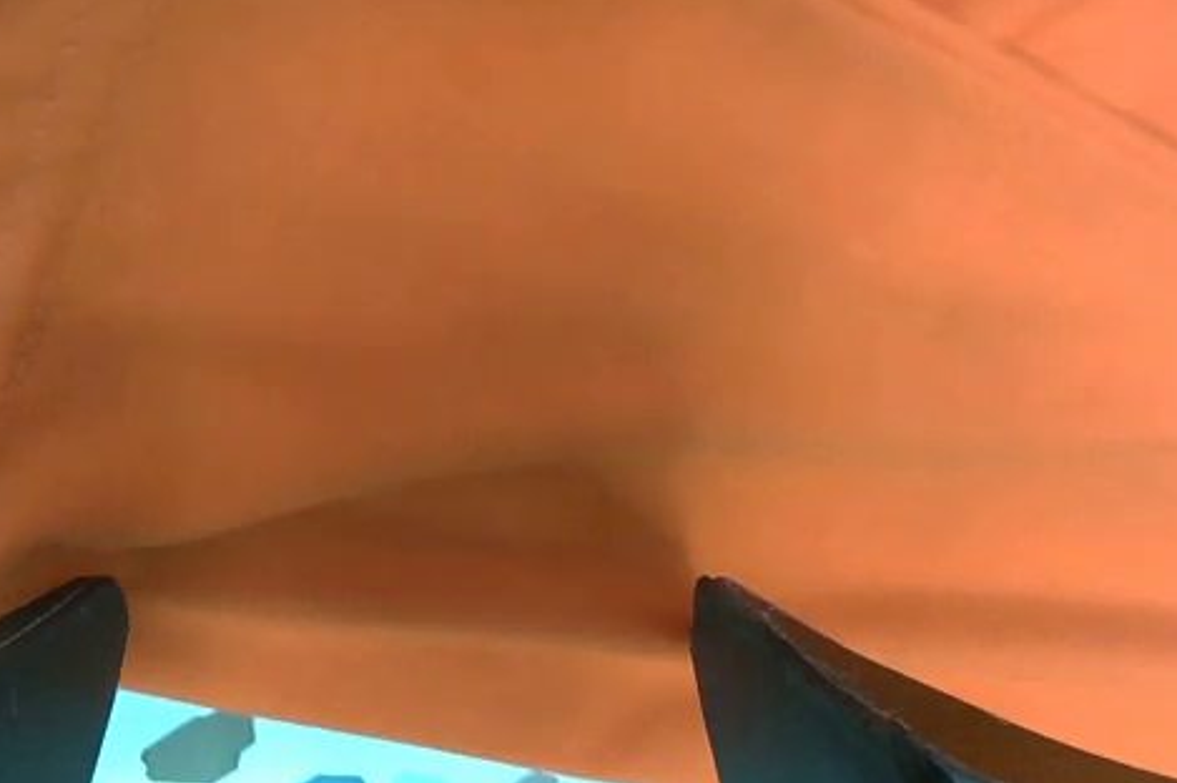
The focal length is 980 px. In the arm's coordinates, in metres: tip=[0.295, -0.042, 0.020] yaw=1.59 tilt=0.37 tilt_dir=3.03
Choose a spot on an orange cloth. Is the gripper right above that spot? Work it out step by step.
Orange cloth: at (437, 262)
Going straight down, the gripper lands at: (403, 585)
Error right in the image ~ 0.005 m
Error up in the image ~ 0.050 m
Image right, in the arm's axes = (cos(yaw), sin(yaw)) = (cos(1.59), sin(1.59)) = (-0.019, 1.000)
Image up, in the arm's axes = (-sin(yaw), cos(yaw)) = (-1.000, -0.019)
Move = error right * image right + error up * image up = 0.005 * (-0.019, 1.000) + 0.050 * (-1.000, -0.019) = (-0.050, 0.004) m
Goal = tip + move = (0.295, -0.042) + (-0.050, 0.004) = (0.245, -0.038) m
Distance to move = sqrt((-0.050)**2 + 0.004**2) = 0.050 m
Lined up (within 0.02 m)? 0.050 >= 0.02, so no
